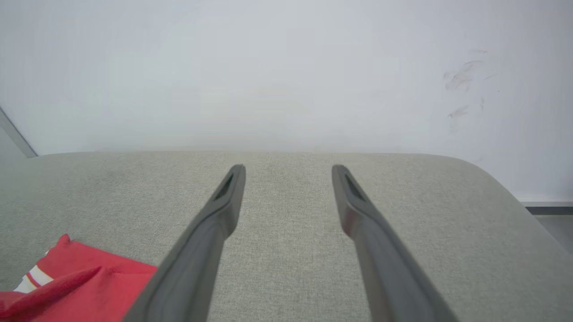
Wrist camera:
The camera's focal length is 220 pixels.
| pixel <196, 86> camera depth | 571 mm |
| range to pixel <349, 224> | 83 mm |
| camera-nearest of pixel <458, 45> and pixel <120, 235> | Pixel <120, 235> |
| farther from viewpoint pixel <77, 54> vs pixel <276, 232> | Pixel <77, 54> |
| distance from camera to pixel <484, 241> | 257 mm |
